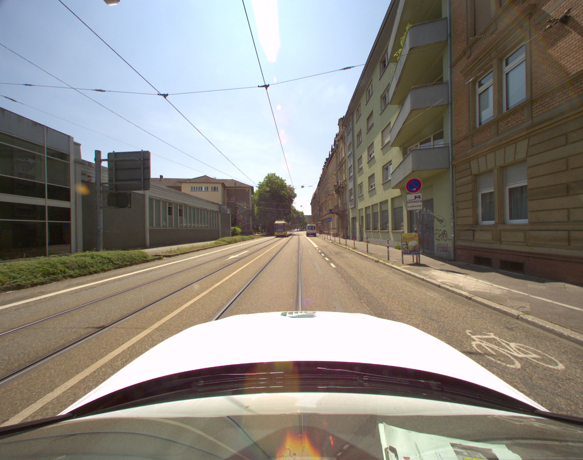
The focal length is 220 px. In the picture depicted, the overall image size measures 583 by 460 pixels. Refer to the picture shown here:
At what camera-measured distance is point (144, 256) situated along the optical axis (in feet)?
38.1

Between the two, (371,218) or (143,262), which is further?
(371,218)

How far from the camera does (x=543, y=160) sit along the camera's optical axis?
5923mm

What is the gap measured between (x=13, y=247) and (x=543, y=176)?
2179 cm

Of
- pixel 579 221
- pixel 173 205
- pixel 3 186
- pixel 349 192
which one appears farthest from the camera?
pixel 349 192

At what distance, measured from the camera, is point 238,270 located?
8.37m

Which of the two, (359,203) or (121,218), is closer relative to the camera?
(121,218)

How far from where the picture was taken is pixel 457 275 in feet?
22.0

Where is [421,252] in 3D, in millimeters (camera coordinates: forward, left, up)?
(12228, -7083, -1297)

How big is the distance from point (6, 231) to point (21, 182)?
9.35ft

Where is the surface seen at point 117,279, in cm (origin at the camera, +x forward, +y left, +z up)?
(724, 591, -166)

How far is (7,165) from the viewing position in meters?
12.5

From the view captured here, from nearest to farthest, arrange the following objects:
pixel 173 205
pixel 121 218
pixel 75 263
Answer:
pixel 75 263
pixel 121 218
pixel 173 205

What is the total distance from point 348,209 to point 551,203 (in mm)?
23096

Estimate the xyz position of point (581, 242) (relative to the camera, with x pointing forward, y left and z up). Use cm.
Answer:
(515, -673, -31)

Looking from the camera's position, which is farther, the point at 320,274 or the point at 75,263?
the point at 75,263

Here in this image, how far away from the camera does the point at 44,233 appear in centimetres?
1174

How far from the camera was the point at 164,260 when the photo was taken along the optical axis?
12135mm

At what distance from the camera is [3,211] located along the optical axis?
12.3m

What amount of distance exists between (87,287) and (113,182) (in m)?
11.5

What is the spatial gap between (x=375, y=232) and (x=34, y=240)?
22.1 m

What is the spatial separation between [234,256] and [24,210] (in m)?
12.2

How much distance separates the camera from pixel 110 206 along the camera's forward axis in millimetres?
14509
